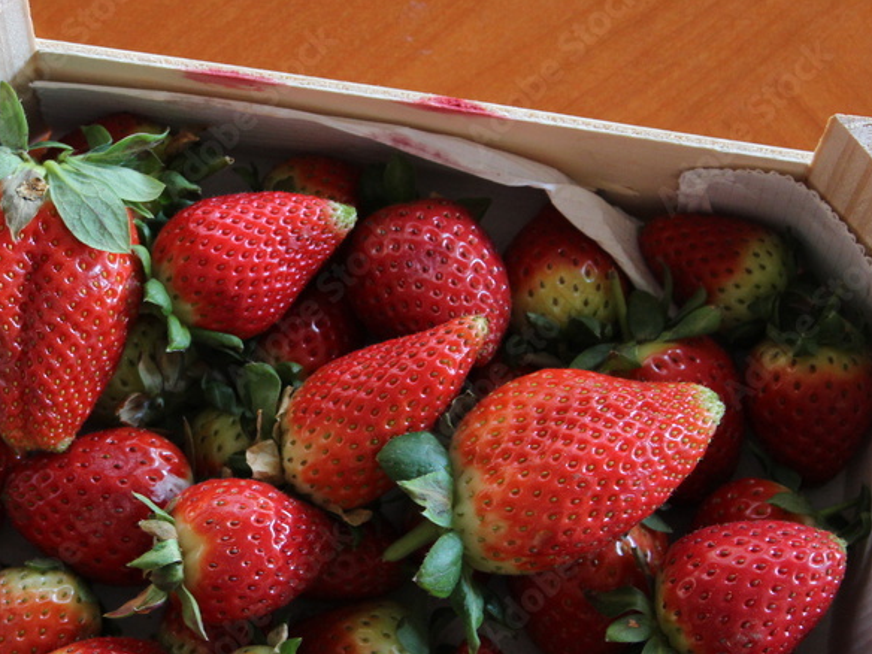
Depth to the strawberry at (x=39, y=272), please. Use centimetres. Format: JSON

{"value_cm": 36.8}

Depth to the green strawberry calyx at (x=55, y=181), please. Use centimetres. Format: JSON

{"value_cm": 36.7}

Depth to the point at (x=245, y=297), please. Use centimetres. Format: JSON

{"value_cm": 37.8}

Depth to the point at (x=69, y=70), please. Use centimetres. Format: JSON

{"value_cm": 39.9}

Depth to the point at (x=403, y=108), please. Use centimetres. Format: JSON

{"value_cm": 39.0}

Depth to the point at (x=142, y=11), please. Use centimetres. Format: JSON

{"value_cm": 45.1}

